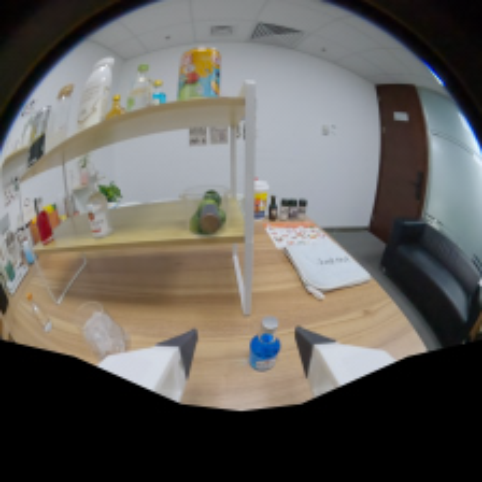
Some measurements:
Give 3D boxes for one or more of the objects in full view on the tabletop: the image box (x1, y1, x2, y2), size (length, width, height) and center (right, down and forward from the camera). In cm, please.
- blue bottle: [250, 316, 280, 370], [3.6, 2.4, 10.1], [3.0, 13.7, 20.4] cm

